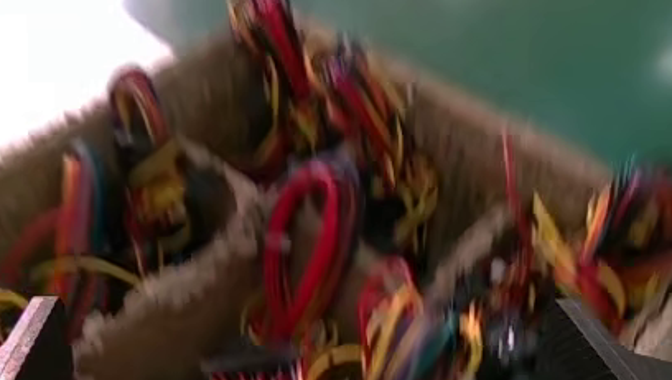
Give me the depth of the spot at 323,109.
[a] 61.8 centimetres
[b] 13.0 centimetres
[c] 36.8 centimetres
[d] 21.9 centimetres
[c] 36.8 centimetres

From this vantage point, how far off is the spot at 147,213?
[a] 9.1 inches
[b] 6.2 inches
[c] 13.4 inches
[c] 13.4 inches

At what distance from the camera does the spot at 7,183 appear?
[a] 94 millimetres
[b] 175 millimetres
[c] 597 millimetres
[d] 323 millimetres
[d] 323 millimetres

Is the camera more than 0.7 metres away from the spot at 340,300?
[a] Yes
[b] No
[b] No

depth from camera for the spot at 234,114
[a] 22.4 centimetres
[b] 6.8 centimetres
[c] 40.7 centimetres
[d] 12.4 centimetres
[c] 40.7 centimetres

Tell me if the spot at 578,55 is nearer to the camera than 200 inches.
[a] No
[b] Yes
[b] Yes

